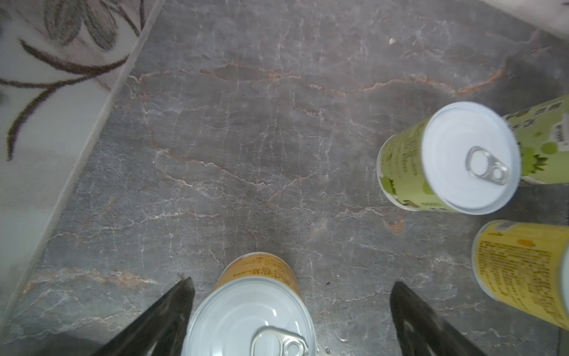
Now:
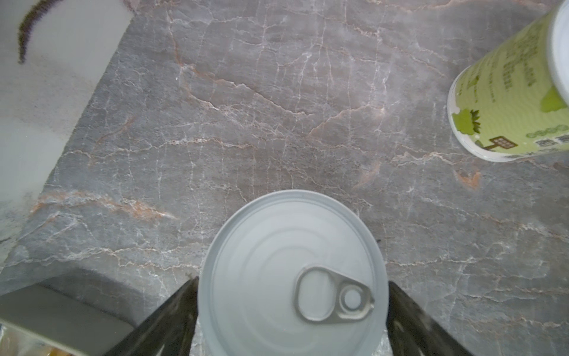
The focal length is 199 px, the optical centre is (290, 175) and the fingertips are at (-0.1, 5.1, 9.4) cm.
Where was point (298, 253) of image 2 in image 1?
[252, 321]
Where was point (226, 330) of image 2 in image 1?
out of view
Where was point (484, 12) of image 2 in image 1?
[401, 91]
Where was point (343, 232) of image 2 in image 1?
[284, 301]
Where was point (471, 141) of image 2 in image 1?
[393, 198]
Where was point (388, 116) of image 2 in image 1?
[331, 181]
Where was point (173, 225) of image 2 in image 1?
[156, 290]
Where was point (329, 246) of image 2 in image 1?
[274, 313]
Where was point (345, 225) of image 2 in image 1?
[285, 296]
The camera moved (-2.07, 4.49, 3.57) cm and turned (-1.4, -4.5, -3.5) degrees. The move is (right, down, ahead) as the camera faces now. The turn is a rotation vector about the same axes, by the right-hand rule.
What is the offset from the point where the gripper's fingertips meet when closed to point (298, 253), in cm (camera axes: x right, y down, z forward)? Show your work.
In image 1: (252, 321)
Lens distortion: small, but non-square pixels can throw off triangulation
Estimated depth ≈ 8.3 cm
Right of the camera ≈ 0.3 cm
Down from the camera ≈ 3.0 cm
Offset = (right, down, depth) - fingertips = (0.3, 3.0, 8.3) - (-0.1, 5.1, 9.4) = (0.4, -2.1, -1.1) cm
Between the fingers? no
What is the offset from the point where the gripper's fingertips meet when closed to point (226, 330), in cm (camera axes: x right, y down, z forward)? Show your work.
In image 1: out of view, so can't triangulate
Estimated depth ≈ 7.8 cm
Right of the camera ≈ -2.5 cm
Down from the camera ≈ 5.7 cm
Offset = (right, down, depth) - fingertips = (-2.5, 5.7, 7.8) - (-0.1, 5.1, 9.4) = (-2.4, 0.6, -1.6) cm
Between the fingers? maybe
